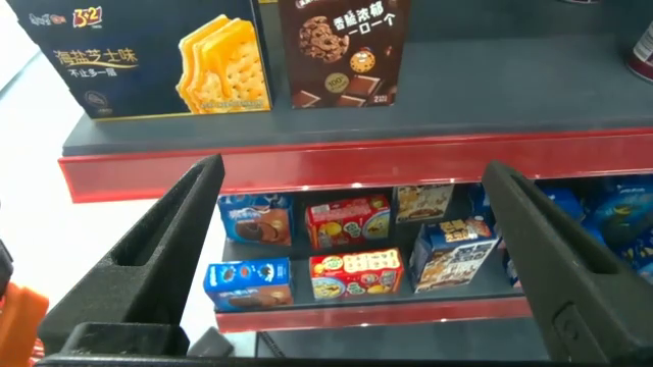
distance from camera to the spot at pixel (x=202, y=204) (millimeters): 107
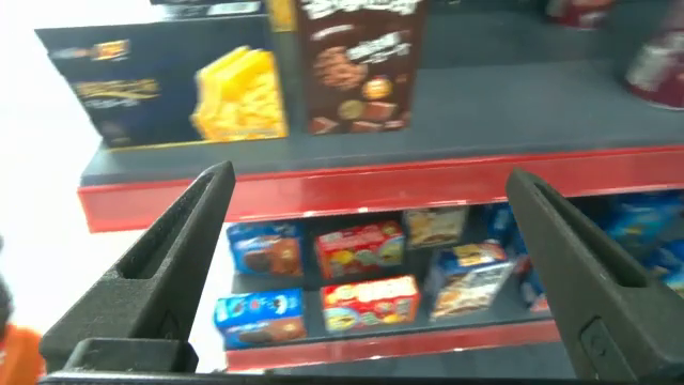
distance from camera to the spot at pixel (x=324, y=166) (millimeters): 293
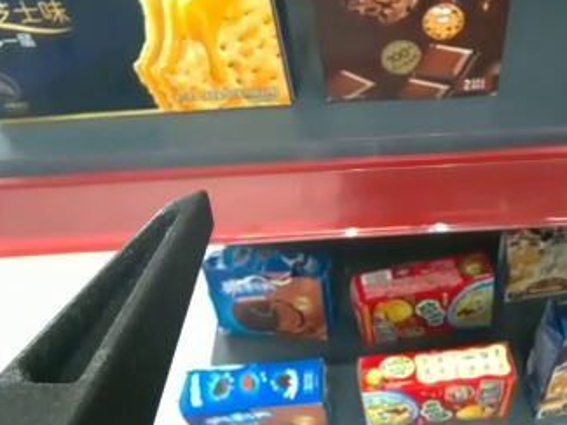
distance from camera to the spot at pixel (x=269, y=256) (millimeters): 612
